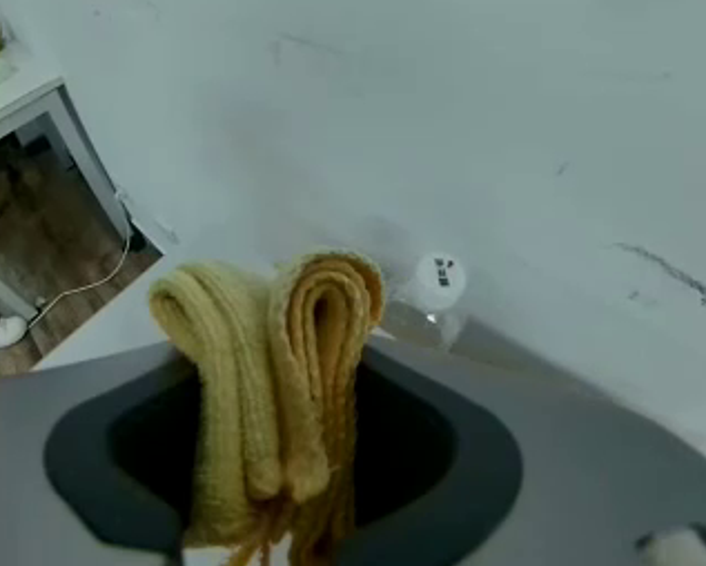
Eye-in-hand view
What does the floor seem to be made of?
Wood or wood-look planks
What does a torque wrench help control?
How tightly a fastener is turned
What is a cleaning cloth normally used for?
It is normally used for wiping surfaces clean or dry.
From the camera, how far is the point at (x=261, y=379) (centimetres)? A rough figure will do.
Approx. 8 cm.
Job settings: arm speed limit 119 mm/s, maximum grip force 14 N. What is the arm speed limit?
The arm speed limit is 119 mm/s.
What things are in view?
A folded yellow cloth, a dark gripper, a clear container with a white lid, a white surface, a white cable and a wood-look floor are in view.
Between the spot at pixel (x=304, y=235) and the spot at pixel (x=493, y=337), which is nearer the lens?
The spot at pixel (x=493, y=337).
